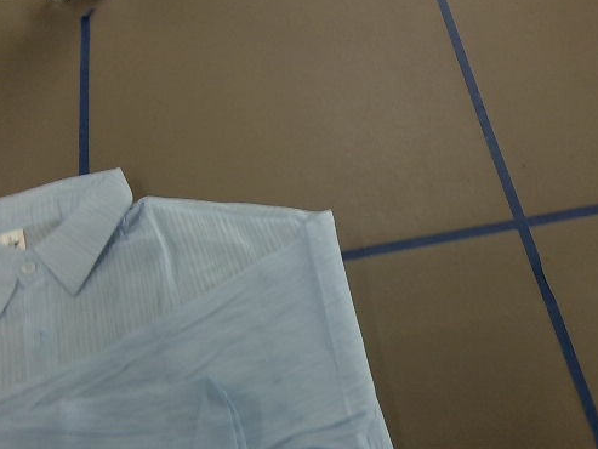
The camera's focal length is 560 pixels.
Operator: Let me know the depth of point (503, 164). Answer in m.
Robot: The depth is 0.526 m.
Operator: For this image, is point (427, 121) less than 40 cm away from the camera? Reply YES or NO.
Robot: NO
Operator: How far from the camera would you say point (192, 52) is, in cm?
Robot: 62.4 cm, roughly.
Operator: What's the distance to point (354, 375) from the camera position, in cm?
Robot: I'd say 44.2 cm.
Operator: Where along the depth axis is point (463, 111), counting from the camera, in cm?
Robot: It's 55.8 cm away.
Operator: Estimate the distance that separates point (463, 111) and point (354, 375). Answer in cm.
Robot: My estimate is 28.7 cm.
